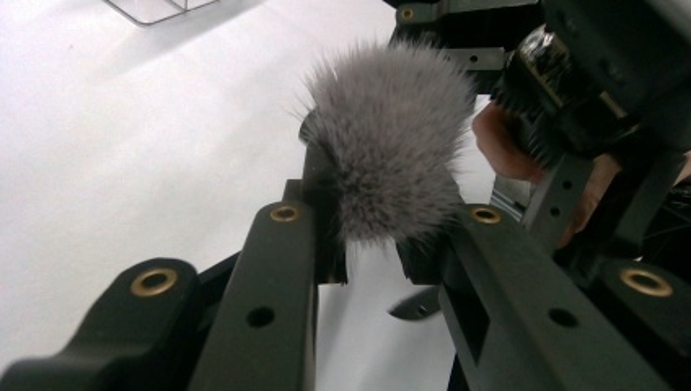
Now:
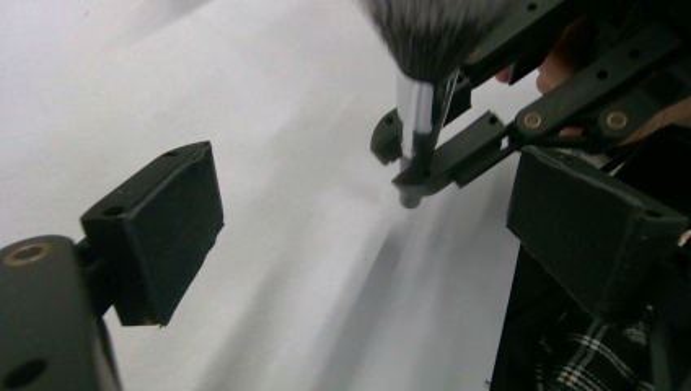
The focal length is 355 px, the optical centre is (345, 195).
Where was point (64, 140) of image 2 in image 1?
[42, 167]
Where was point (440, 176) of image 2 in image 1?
moved
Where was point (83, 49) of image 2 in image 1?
[66, 80]
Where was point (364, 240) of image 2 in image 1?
hidden
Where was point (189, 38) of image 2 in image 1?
[170, 73]
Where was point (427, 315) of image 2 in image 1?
[388, 338]
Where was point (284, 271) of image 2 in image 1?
hidden
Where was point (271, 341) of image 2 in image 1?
hidden
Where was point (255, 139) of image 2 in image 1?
[230, 170]
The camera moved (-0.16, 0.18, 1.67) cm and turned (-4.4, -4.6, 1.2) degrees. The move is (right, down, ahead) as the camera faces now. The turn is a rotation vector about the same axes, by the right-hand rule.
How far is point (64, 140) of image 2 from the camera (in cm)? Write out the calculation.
Match in image 1: (42, 167)
Lens distortion: small
Without the rotation = (42, 167) rotated by (4.4, 4.6, -1.2) degrees = (85, 148)
Disparity in x = 85 - 64 = 21 px
Pixels from centre = 85 - 345 = -260 px
Depth = (focal length · move right - pixels from centre · move ahead) / disparity = (355 · (-0.16) - (-260) · 1.67) / 21 = (-56.8 - (-434.2)) / 21 = 377.4 / 21 = 18.0 cm
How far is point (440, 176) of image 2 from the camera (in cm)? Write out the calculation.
Match in image 1: it moved, so can't triangulate
Depth ≈ 12.6 cm
